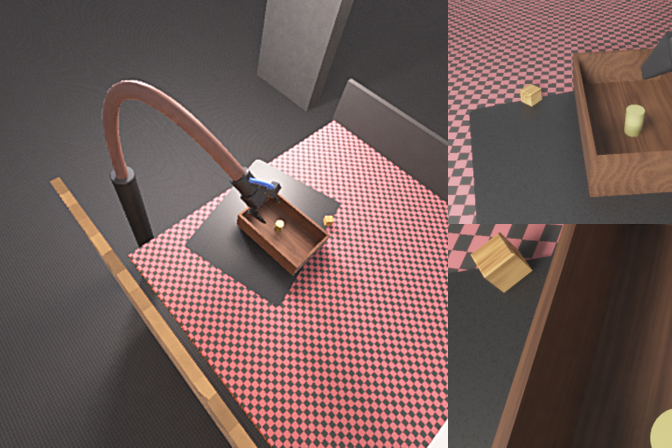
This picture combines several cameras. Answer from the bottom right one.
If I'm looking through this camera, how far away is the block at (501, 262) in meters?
0.317
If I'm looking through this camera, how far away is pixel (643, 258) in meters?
0.293
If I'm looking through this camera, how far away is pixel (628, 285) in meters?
0.291
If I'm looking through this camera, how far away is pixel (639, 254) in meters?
0.295
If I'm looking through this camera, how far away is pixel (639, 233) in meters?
0.302
